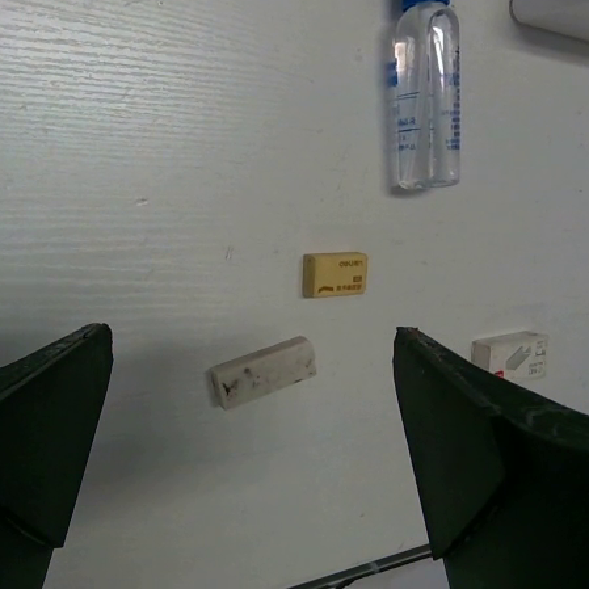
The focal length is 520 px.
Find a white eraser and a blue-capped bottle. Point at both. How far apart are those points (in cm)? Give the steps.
White eraser: pixel (259, 373), depth ~ 25.9 cm
Blue-capped bottle: pixel (425, 76), depth ~ 25.8 cm
Offset in the image plane ~ 17.1 cm
Depth offset = 25.9 - 25.8 = 0.1 cm
Total distance = sqrt(offset in the image plane**2 + depth offset**2) = sqrt(17.1**2 + 0.1**2) = 17.1 cm
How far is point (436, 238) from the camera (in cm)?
30.9
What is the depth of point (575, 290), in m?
0.38
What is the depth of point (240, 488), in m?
0.28
